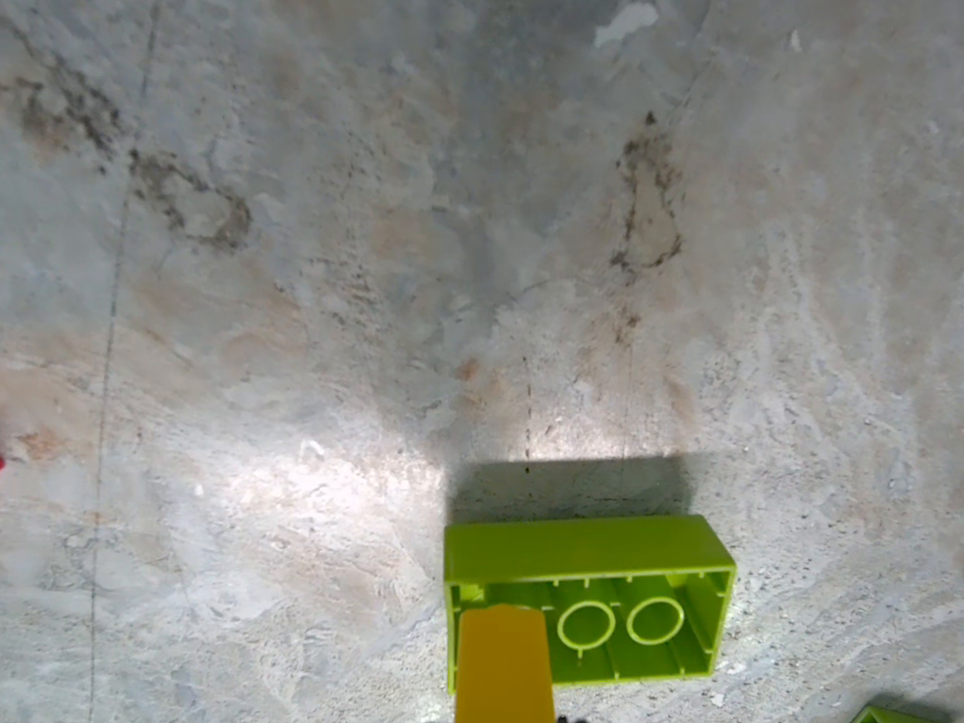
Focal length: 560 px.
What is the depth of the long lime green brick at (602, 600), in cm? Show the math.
Actual span: about 6.5 cm
Edge pixels: (447, 607), (729, 595)
Span in pixels = sqrt((729 - 447)^2 + (607 - 595)^2) = 282 px
Distance from the camera = focal length * actual span / span in pixels = 560 * 6.5 / 282 = 12.9 cm
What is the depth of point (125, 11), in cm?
9.4
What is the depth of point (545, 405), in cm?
13.1
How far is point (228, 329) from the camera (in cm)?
11.7
